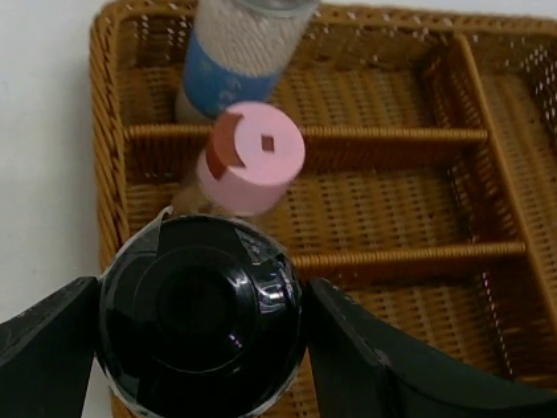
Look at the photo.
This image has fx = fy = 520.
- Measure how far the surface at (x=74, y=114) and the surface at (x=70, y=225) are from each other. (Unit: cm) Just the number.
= 8.5
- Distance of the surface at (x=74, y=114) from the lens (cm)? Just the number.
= 35.4
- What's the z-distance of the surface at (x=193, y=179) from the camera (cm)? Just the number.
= 27.9
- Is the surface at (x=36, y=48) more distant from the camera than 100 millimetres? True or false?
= True.
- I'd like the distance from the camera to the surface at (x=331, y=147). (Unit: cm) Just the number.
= 35.1
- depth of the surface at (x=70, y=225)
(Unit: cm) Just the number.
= 32.2
